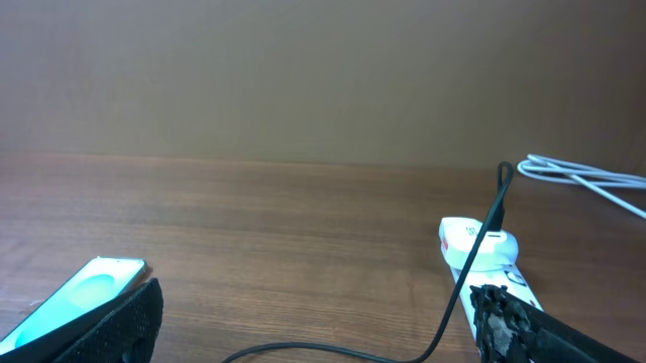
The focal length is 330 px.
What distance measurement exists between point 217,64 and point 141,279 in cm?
38.3

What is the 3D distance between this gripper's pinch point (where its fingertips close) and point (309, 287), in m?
0.258

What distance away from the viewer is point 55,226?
440 millimetres

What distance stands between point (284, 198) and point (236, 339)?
0.250 meters

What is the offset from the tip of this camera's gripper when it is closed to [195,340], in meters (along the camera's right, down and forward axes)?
(-0.109, 0.106, 0.191)

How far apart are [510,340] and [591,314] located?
0.330 m

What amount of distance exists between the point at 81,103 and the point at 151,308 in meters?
0.705

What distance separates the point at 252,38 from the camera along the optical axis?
0.548 meters

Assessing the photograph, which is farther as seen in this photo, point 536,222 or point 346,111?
point 346,111

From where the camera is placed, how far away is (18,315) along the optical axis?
1.011 ft

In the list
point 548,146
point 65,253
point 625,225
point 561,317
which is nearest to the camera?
point 561,317

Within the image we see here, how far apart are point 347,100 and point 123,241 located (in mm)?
407

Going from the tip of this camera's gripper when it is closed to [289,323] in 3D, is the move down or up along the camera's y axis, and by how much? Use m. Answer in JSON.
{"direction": "down", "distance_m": 0.097}

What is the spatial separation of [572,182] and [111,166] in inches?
32.67

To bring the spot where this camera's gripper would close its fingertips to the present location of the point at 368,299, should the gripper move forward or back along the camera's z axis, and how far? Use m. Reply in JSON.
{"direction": "forward", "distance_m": 0.232}

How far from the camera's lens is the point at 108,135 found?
653mm

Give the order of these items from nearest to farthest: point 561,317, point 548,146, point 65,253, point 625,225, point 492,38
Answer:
point 561,317 → point 65,253 → point 625,225 → point 492,38 → point 548,146

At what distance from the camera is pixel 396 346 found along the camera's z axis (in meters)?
0.281

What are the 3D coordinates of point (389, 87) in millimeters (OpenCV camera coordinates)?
(119, -161, 565)

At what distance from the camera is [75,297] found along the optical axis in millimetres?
319

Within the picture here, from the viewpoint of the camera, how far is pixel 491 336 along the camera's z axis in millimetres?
87

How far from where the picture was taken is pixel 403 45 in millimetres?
532

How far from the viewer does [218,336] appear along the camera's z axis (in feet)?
0.947

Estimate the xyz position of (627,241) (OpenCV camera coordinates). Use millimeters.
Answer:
(392, 78, 414)

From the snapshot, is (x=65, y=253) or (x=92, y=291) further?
(x=65, y=253)

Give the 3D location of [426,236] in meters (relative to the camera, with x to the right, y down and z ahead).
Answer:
(0.137, 0.072, 0.421)

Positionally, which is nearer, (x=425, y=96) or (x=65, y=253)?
(x=65, y=253)
